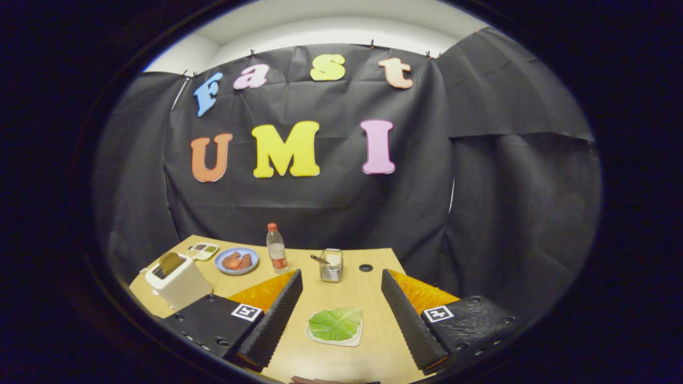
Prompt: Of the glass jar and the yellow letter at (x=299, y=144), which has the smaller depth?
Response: The glass jar

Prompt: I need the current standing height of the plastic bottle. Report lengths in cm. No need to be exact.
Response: 22 cm

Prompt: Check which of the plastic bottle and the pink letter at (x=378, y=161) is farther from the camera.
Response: The pink letter

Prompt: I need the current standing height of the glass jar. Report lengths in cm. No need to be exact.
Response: 10 cm

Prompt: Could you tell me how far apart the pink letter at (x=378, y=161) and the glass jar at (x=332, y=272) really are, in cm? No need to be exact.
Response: 61 cm

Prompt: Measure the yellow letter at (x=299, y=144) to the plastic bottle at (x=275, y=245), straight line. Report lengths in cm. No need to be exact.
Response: 55 cm

